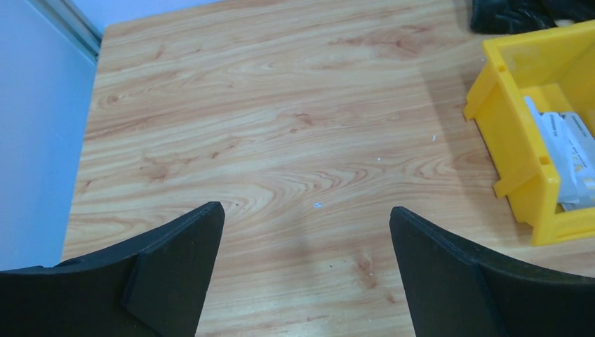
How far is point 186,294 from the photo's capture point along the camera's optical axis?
11.4cm

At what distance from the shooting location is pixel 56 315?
55mm

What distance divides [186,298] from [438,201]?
0.257 m

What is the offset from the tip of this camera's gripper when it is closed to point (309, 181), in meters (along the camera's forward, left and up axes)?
(0.176, -0.007, 0.008)

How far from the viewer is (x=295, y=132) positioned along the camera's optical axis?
0.351m

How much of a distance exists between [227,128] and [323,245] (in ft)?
0.591

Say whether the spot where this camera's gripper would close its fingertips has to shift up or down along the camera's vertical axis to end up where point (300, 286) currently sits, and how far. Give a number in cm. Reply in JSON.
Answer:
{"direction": "down", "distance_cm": 8.9}

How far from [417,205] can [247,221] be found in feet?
0.570

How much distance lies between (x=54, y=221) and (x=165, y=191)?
0.458ft

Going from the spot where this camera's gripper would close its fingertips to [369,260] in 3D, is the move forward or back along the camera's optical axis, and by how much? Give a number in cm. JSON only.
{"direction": "forward", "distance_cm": 13.6}

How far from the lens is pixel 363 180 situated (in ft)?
1.043

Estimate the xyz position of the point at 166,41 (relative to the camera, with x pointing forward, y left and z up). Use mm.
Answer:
(438, 199, 189)

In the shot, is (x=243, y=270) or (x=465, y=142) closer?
(x=243, y=270)

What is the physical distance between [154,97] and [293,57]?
192mm

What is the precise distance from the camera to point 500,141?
0.281 m

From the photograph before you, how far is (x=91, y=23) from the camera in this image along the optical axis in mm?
457

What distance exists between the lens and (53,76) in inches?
15.61

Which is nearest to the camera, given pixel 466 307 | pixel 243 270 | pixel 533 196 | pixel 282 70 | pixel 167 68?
pixel 466 307

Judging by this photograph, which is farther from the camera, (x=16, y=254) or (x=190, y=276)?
(x=16, y=254)

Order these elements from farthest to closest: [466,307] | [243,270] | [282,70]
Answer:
[282,70]
[243,270]
[466,307]

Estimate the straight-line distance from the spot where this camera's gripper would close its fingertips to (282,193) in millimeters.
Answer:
176

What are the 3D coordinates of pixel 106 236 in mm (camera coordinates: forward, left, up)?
(330, 216, -72)

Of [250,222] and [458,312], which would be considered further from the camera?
[250,222]

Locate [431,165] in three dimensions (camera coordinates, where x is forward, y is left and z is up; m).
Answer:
(0.314, -0.134, 0.007)

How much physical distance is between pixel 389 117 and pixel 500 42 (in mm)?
122

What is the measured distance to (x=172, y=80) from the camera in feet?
1.337

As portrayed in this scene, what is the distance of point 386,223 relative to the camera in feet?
0.974
